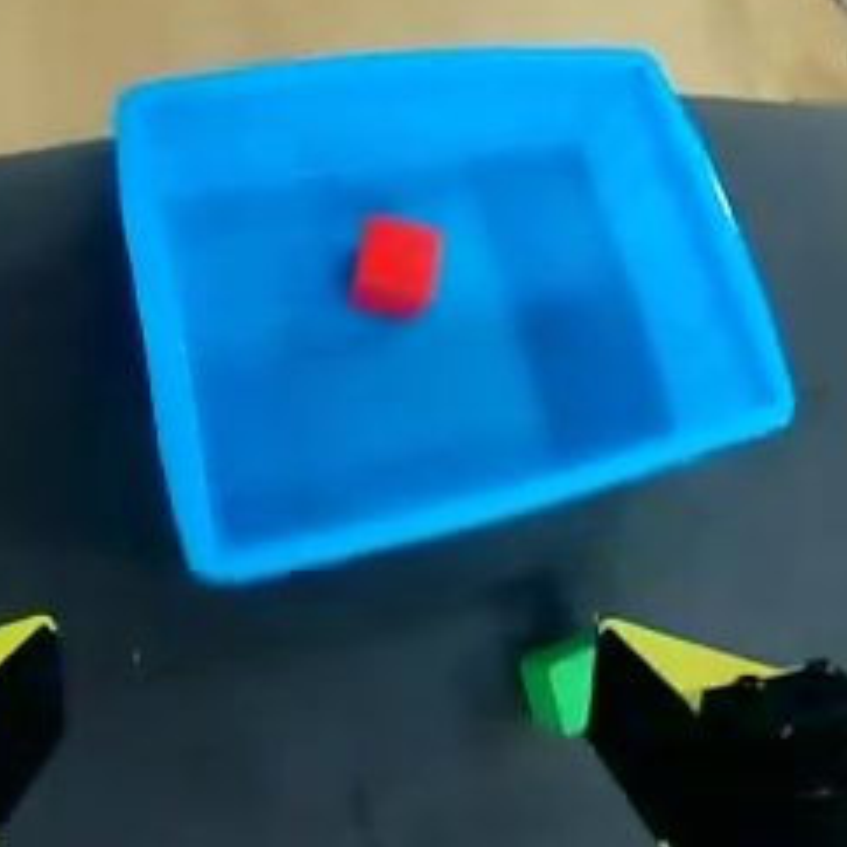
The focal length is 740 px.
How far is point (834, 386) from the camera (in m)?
0.33
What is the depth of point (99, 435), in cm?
27.5
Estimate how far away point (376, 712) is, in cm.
25.8
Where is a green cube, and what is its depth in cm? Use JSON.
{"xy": [558, 670], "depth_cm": 24.4}
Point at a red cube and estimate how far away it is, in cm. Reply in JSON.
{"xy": [397, 274], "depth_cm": 27.2}
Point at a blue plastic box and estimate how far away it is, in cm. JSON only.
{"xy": [596, 348], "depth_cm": 30.9}
